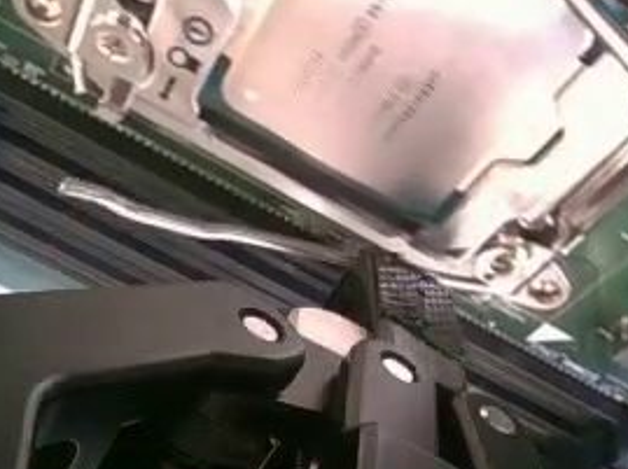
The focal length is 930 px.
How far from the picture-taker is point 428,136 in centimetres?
13.7

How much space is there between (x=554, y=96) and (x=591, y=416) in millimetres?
76

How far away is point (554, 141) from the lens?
133mm

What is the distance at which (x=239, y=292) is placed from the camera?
0.117m

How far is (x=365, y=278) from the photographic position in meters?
0.147

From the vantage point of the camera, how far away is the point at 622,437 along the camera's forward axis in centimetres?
17.5

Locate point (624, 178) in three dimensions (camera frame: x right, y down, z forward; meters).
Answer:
(0.046, -0.008, 0.137)

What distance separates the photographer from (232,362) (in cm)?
10.3

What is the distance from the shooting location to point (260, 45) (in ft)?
0.432

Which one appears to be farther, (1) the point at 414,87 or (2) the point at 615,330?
(2) the point at 615,330

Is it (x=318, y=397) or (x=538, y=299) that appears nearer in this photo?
(x=318, y=397)

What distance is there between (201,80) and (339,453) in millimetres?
64

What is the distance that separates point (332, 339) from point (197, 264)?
5.4 cm

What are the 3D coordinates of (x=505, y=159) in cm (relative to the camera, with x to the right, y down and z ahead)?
(2.8, -1.1, 13.7)

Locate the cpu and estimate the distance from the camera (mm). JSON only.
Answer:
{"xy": [398, 54], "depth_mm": 128}

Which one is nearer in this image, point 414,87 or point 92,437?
point 92,437

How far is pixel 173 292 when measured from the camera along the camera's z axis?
11.0 cm
